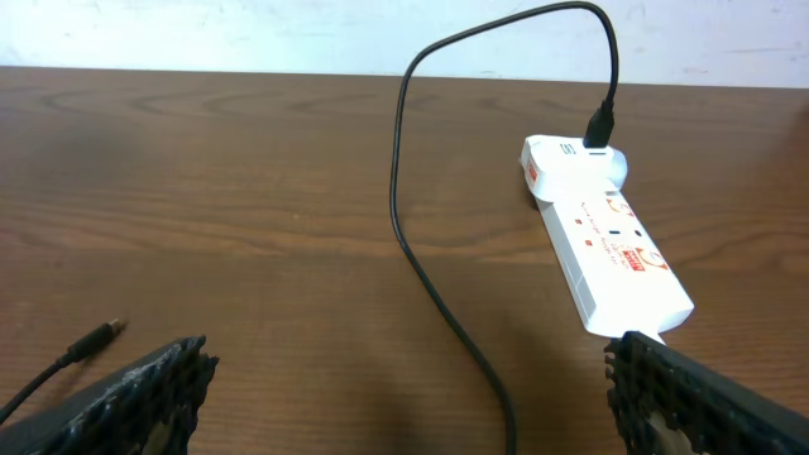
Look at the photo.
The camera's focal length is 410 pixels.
Operator: Which direction, left or right, do you sweep the white adapter to get it closer to the gripper, as the camera sees it?
Robot: left
Operator: Suppose the picture is rotated 270 degrees clockwise. Is the black plug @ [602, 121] then in the top or bottom half?
Robot: top
